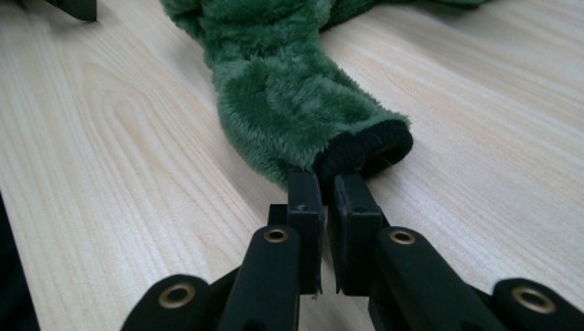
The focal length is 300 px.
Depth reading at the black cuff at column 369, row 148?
9.2 centimetres.
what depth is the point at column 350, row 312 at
10.1 centimetres.
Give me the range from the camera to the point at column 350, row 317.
10.0 centimetres.
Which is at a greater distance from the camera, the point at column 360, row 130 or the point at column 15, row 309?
The point at column 15, row 309.
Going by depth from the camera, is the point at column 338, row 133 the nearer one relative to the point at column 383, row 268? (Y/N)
N.
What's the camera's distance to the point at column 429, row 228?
11.0 centimetres.
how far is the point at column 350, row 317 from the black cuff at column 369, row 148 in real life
5.7 centimetres.
